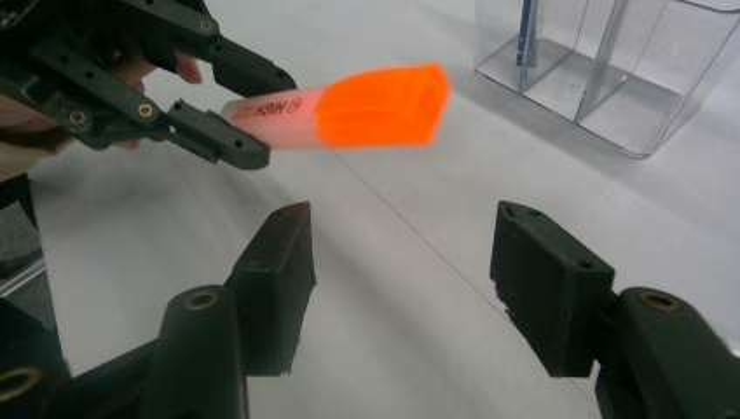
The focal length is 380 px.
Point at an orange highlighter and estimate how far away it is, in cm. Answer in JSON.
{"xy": [379, 109], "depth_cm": 11.2}
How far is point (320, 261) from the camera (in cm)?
21.4
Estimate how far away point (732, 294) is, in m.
0.17
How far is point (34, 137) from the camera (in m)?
0.20
